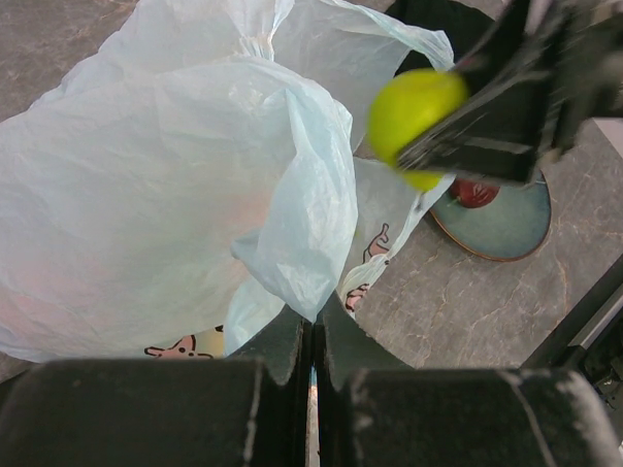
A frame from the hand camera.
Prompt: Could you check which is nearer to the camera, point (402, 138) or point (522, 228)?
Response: point (402, 138)

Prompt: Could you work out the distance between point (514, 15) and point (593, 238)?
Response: 17.9 inches

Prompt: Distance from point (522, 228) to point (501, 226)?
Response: 1.1 inches

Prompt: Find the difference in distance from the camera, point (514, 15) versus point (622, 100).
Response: 1.7 inches

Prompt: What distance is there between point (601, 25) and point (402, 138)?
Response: 4.3 inches

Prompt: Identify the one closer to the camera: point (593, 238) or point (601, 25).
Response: point (601, 25)

